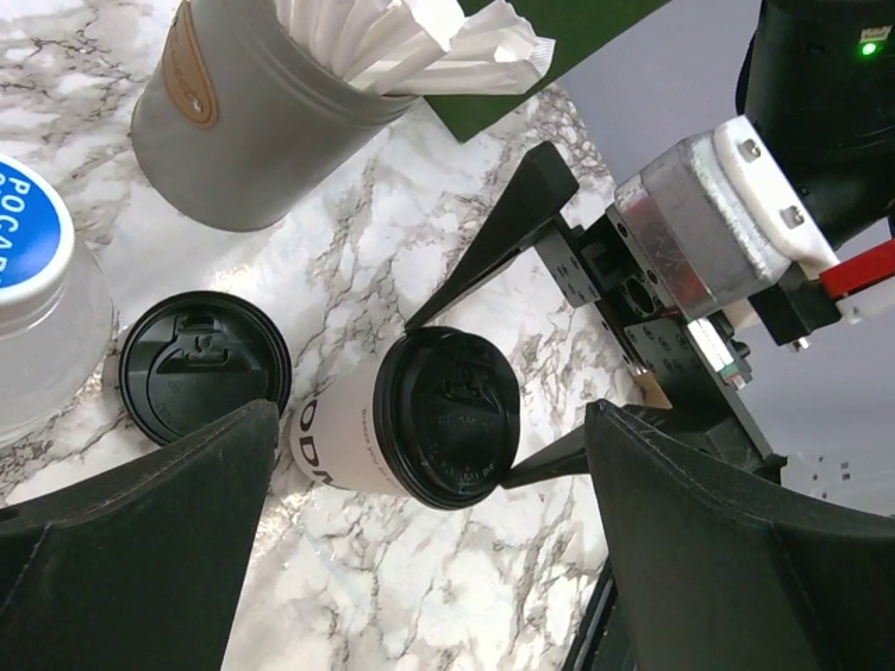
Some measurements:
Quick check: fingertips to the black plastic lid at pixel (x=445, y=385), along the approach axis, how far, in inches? Roughly 2.8 in.
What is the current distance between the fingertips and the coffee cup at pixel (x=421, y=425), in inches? Roughly 3.9 in.
